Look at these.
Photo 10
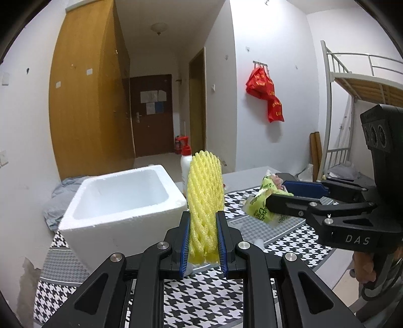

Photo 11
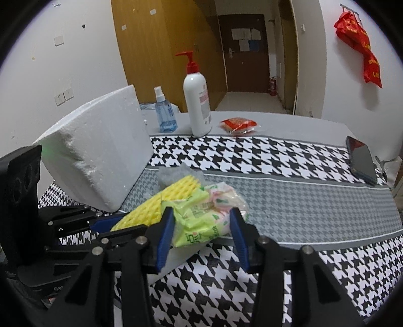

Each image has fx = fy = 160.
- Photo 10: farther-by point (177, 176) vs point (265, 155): 0.91 meters.
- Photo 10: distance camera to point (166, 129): 3.73 meters.
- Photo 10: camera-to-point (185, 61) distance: 2.63 meters.
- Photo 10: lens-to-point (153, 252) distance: 0.07 meters.
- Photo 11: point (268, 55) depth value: 2.50 meters.
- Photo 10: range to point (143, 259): 0.07 meters.
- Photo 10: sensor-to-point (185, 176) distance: 0.44 meters.
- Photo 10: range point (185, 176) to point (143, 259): 0.37 meters.
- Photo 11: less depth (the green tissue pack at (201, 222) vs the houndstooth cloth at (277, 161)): The green tissue pack.
